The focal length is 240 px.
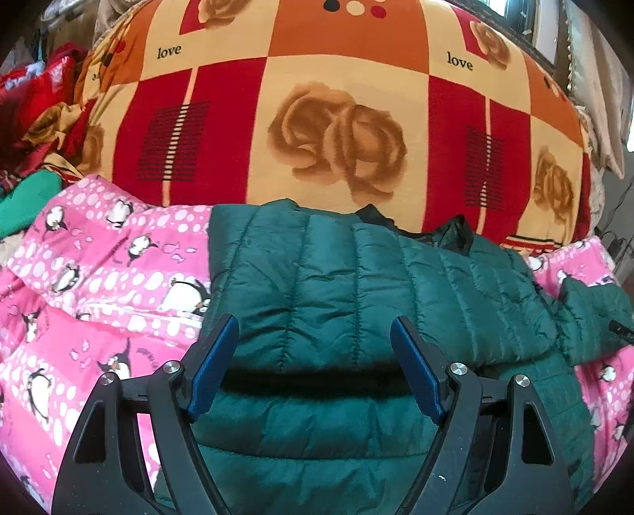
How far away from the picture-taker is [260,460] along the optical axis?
0.10m

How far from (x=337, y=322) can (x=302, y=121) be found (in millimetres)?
286

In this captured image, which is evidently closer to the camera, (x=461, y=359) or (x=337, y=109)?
(x=461, y=359)

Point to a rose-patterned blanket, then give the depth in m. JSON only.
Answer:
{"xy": [337, 131], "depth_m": 0.315}

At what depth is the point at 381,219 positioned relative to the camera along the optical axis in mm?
305

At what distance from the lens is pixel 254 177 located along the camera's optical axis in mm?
328

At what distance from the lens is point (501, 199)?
344 millimetres

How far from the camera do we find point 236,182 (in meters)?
0.33

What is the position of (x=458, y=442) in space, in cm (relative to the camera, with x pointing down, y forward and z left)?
(4.8, 4.2, -3.8)

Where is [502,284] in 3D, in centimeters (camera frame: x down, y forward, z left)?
(3.1, 24.3, -23.9)

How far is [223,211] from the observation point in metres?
0.23

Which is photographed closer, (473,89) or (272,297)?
(272,297)

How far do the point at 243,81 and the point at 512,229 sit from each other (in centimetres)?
54.4

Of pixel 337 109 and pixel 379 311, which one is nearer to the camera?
pixel 379 311

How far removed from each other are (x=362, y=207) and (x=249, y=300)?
237 millimetres

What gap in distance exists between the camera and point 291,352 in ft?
0.47

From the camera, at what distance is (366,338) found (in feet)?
0.49

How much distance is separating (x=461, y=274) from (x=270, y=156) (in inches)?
11.42
